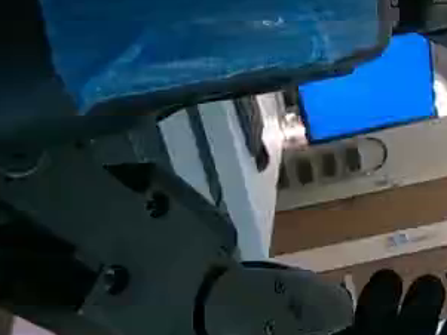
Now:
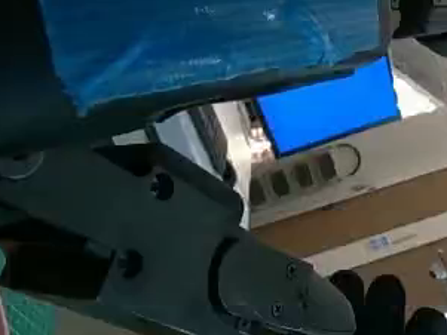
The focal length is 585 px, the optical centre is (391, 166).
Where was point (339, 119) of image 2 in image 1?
[376, 112]
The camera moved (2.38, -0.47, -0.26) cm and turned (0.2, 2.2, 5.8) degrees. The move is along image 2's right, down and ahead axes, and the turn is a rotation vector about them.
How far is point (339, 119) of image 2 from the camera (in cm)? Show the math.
In image 1: (376, 112)
Lens distortion: small
With the camera's turn undone = (376, 112) rotated by (-0.2, -2.2, -5.8) degrees = (348, 117)
Parallax in x = 348 - 339 = 9 px, too small to triangulate
Depth: about 145.6 cm
